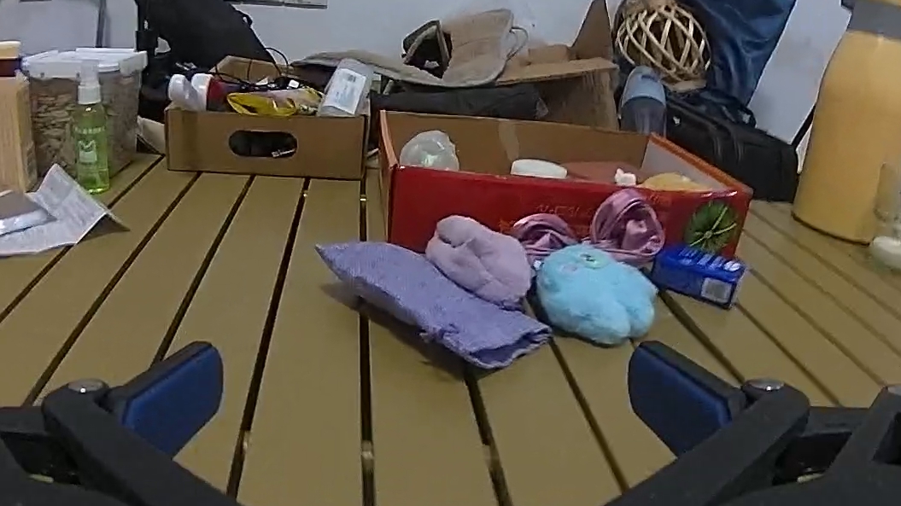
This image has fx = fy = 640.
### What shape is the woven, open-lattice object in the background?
Round, like a ball

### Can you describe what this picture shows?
A gripper's two jaws face a slatted table holding soft plush items, a purple cloth, a small blue package and open boxes of assorted things, with more clutter behind.

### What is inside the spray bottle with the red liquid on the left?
The liquid in the spray bottle on the left looks green, not red, and I can't tell what it is.

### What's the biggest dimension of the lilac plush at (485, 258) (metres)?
0.073

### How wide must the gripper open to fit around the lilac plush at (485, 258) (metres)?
0.041

